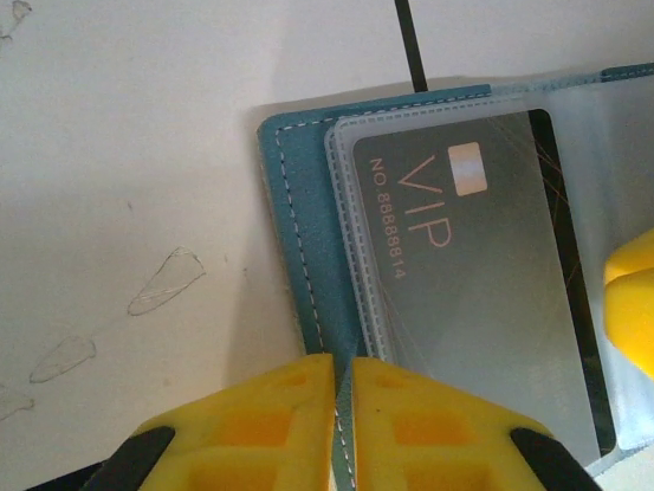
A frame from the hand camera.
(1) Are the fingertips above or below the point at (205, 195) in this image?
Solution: below
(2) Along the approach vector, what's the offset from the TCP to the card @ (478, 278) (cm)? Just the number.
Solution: 1.8
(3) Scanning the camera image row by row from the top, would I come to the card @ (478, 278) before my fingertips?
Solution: yes
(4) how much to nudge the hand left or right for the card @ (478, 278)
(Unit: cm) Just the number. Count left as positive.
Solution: -3.1
